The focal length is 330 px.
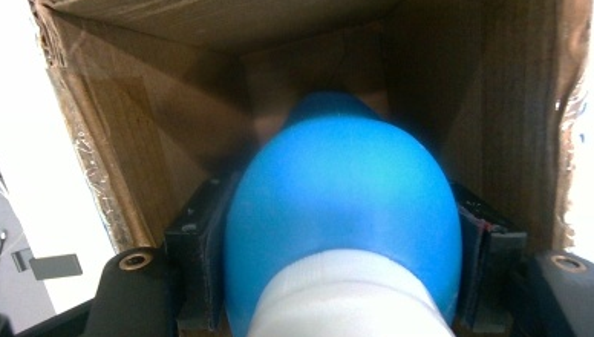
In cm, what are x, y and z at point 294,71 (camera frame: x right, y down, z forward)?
(-0.2, -6.4, 22.0)

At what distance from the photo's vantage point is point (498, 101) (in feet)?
0.276

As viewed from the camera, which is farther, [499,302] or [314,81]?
[314,81]

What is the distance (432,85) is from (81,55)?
116 mm

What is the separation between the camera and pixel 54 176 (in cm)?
27.1

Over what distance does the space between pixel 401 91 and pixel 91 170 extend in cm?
15.2

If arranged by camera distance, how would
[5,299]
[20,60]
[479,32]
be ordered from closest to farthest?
[479,32] → [20,60] → [5,299]

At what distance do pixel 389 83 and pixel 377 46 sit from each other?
2.6 centimetres

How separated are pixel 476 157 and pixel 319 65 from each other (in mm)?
151

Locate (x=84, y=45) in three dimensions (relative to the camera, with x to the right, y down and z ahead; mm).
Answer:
(-46, -27, 72)

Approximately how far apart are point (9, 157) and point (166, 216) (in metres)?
0.273

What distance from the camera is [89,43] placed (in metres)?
0.073

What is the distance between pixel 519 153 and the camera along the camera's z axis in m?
0.078

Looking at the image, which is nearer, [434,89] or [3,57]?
[434,89]

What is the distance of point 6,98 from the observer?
258mm

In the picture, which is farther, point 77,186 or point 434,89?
point 77,186

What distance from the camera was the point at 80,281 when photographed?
297 millimetres

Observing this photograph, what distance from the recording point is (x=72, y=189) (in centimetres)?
27.3

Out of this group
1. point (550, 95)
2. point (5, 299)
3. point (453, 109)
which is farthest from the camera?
point (5, 299)

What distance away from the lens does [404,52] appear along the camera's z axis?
162 mm

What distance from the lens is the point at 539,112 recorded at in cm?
6.9

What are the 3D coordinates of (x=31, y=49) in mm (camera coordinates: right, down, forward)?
(-198, -88, 246)

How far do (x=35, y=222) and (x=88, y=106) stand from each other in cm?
28.8
